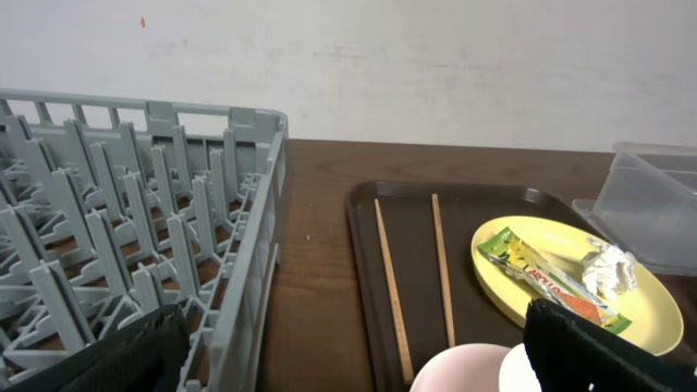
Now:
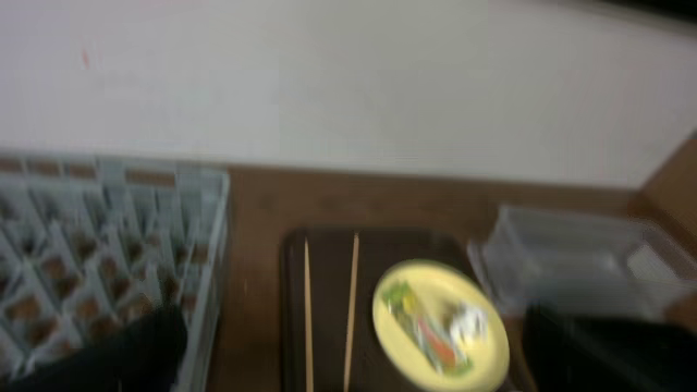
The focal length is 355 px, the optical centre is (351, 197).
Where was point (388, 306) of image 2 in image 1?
[489, 258]
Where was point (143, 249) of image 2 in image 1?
[192, 197]
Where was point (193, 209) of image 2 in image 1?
[247, 161]
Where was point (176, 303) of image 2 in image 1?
[227, 245]
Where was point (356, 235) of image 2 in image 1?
[434, 194]
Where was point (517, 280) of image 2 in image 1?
[663, 220]
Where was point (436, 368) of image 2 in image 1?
hidden
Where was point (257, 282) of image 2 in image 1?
[322, 233]
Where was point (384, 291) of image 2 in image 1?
[482, 242]
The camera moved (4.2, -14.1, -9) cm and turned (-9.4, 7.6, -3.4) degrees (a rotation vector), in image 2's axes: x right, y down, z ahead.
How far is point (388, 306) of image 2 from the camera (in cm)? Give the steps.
Match in image 1: (489, 258)
Lens distortion: small
Corrected for the turn = (489, 258) rotated by (9.4, -7.6, 3.4) degrees = (434, 204)
Shift in y = 204 - 306 = -102 px
Pixels from centre = 204 - 197 = 7 px
Depth = (focal length · move down - pixels from centre · move ahead) / shift = (355 · (-14.1) - 7 · (-9)) / (-102) = (-5005.5 - (-63)) / (-102) = -4942.5 / (-102) = 48.5 cm
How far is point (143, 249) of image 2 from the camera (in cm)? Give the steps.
Match in image 1: (192, 197)
Lens distortion: small
Corrected for the turn = (192, 197) rotated by (9.4, -7.6, 3.4) degrees = (130, 124)
Shift in y = 124 - 249 = -125 px
Pixels from centre = 124 - 197 = -73 px
Depth = (focal length · move down - pixels from centre · move ahead) / shift = (355 · (-14.1) - (-73) · (-9)) / (-125) = (-5005.5 - 657) / (-125) = -5662.5 / (-125) = 45.3 cm
